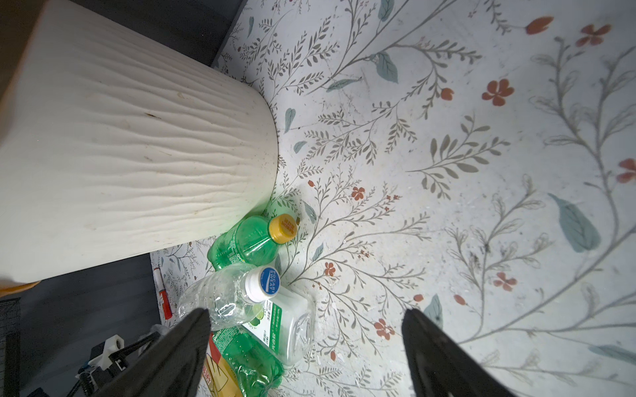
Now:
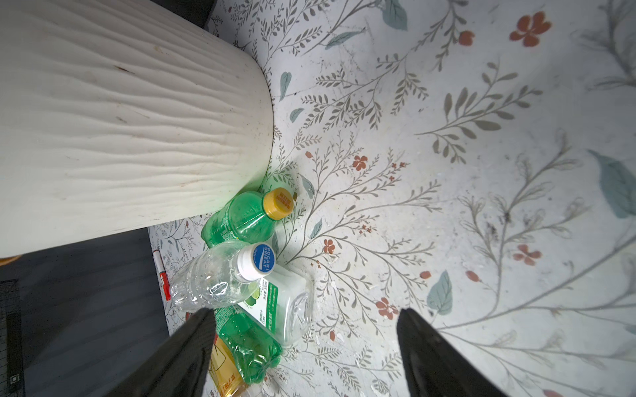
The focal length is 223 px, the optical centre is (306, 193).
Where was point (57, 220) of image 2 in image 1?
[85, 248]
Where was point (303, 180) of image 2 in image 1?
[306, 206]
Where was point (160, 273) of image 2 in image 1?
[160, 291]
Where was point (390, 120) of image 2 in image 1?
[384, 158]
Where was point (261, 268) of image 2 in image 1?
[268, 290]
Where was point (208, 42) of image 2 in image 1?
[221, 83]
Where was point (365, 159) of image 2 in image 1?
[362, 190]
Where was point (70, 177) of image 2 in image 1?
[101, 209]
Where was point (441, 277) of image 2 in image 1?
[432, 300]
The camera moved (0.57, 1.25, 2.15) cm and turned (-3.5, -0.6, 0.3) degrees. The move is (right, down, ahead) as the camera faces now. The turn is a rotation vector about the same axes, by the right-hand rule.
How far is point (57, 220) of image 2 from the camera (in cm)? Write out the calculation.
Same point in image 1: (85, 248)
Lens distortion: small
Corrected for the turn = (85, 248) rotated by (3.5, 0.6, -0.3) degrees = (93, 234)
Disparity in x = 93 - 57 = 36 px
Pixels from centre = 93 - 306 = -213 px
Depth = (focal length * move right - pixels from centre * move ahead) / disparity = (223 * 0.57 - (-213) * 2.15) / 36 = (127.11 - (-457.95)) / 36 = 585.06 / 36 = 16.3 cm
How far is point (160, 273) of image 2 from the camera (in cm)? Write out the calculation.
Same point in image 1: (160, 291)
Lens distortion: small
Corrected for the turn = (160, 291) rotated by (3.5, 0.6, -0.3) degrees = (167, 275)
Disparity in x = 167 - 160 = 7 px, too small to triangulate
Depth by eye: about 63.6 cm
